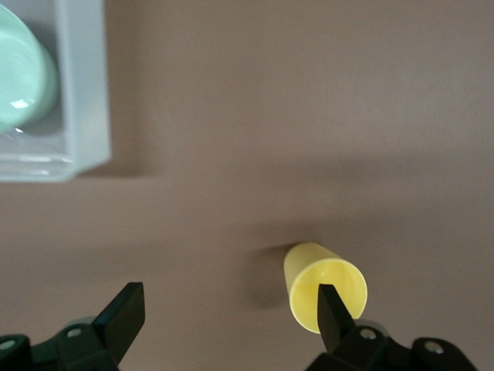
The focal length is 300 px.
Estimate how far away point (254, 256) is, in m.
0.35
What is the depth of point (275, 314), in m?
0.37
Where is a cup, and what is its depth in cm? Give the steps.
Position in the image: (311, 266)
Edges: (288, 292), (363, 278)
Apparent span = √((363 − 288)² + (292 − 278)²) = 76 px
Real span ≈ 7.4 cm
Distance from the camera = focal length × real span / apparent span = 300 × 7.4 / 76 = 29.2 cm
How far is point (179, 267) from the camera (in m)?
0.35
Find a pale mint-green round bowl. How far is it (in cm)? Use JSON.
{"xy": [28, 69], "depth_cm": 30.9}
